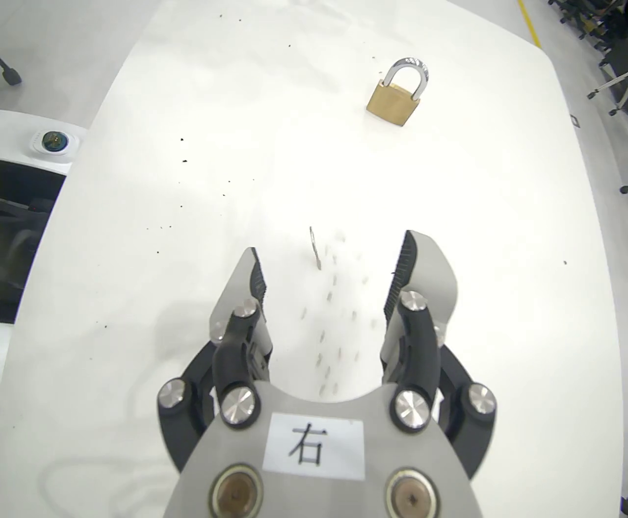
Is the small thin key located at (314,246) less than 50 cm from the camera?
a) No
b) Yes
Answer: b)
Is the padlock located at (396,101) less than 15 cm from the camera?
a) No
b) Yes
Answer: a)
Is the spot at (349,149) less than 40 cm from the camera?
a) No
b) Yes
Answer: b)
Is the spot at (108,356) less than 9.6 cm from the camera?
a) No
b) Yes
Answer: a)
